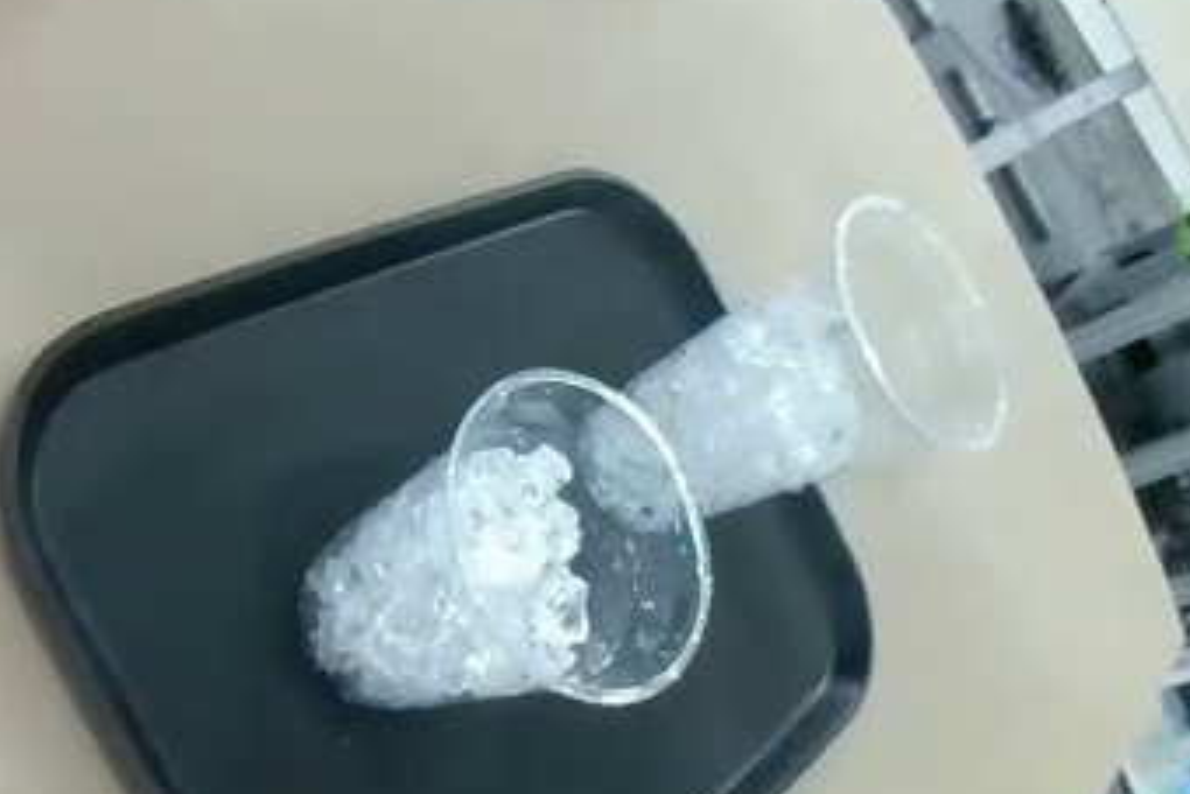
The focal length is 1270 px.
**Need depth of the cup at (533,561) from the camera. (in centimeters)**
The depth is 35.0 cm.

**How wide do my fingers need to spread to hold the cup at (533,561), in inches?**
It measures about 4.4 in.

